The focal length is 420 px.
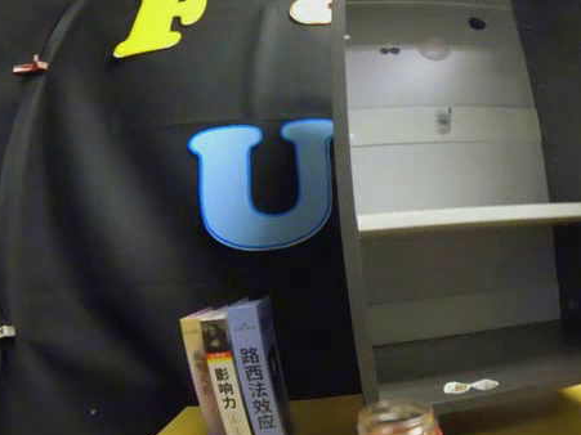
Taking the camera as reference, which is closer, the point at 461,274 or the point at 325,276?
the point at 461,274

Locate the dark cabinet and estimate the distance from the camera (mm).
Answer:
(474, 187), 642 mm

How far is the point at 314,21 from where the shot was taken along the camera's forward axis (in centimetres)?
97.2

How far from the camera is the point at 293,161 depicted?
0.878 m

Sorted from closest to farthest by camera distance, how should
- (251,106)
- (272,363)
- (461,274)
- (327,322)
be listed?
(272,363)
(461,274)
(327,322)
(251,106)

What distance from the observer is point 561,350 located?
41.1cm

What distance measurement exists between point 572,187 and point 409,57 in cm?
40.1

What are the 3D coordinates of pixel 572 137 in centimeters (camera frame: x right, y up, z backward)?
(42.2, 16.4, -52.5)

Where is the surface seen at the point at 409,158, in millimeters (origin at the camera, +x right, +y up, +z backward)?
(192, 115, -665)

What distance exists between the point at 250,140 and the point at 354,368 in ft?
1.951

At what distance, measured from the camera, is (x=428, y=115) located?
2.203 feet

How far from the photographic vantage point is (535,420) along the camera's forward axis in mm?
439

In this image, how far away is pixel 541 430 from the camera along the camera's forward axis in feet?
1.330

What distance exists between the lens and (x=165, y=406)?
817mm

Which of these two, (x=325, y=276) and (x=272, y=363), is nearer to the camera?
(x=272, y=363)

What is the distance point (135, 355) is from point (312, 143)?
0.643m

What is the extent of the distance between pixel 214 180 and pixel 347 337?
1.534 feet

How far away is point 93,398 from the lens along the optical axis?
32.12 inches
